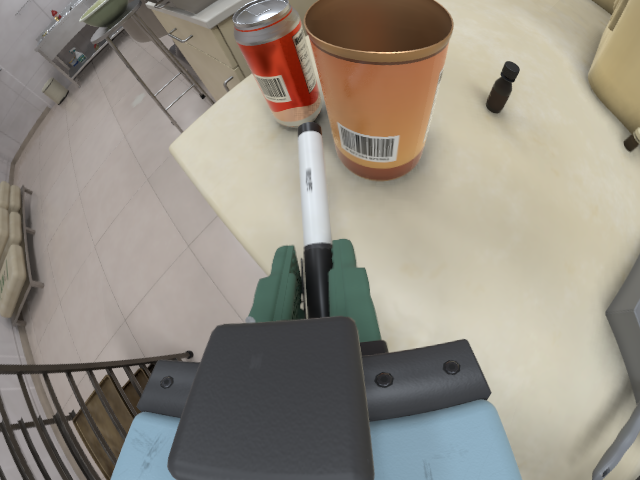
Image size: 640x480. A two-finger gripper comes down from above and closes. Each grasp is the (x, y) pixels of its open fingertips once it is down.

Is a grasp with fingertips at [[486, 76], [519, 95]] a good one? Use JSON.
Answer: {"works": true}

